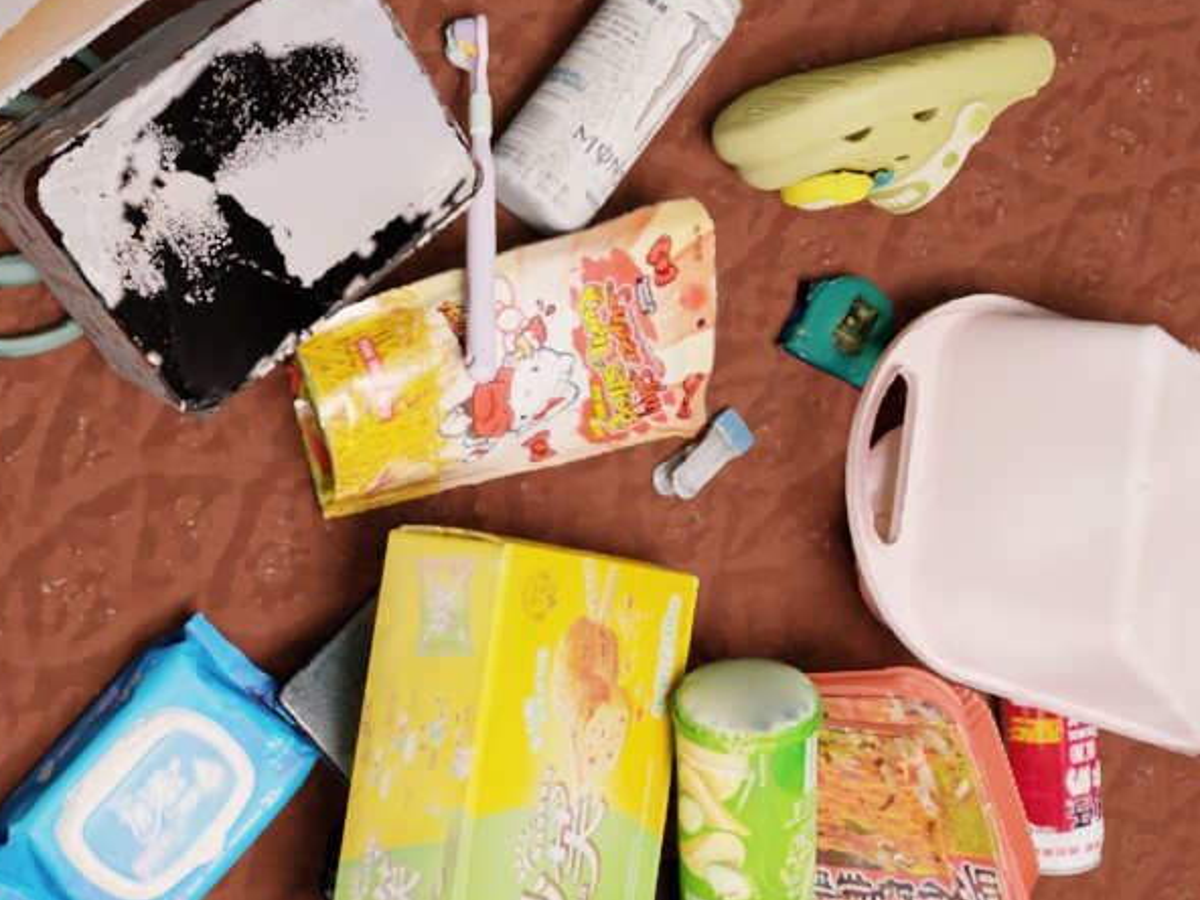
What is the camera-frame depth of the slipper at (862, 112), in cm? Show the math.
Edges: (711, 142), (1055, 69)
Physical size across the view ≈ 17.8 cm
Size in pixels = √((1055 − 711)² + (142 − 69)²) = 352 px
Focal length ≈ 1860 px
Distance = focal length × physical size / size in pixels = 1860 × 17.8 / 352 = 94.1 cm
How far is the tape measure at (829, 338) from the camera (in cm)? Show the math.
Edges: (799, 294), (890, 340)
Physical size across the view ≈ 5.4 cm
Size in pixels = √((890 − 799)² + (340 − 294)²) = 102 px
Distance = focal length × physical size / size in pixels = 1860 × 5.4 / 102 = 98.5 cm
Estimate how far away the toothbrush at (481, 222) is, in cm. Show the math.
Edges: (465, 18), (481, 382)
Physical size across the view ≈ 16.6 cm
Size in pixels = √((481 − 465)² + (382 − 18)²) = 364 px
Distance = focal length × physical size / size in pixels = 1860 × 16.6 / 364 = 84.8 cm
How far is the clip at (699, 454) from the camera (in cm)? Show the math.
Edges: (659, 495), (744, 421)
Physical size across the view ≈ 5.8 cm
Size in pixels = √((744 − 659)² + (495 − 421)²) = 113 px
Distance = focal length × physical size / size in pixels = 1860 × 5.8 / 113 = 95.5 cm
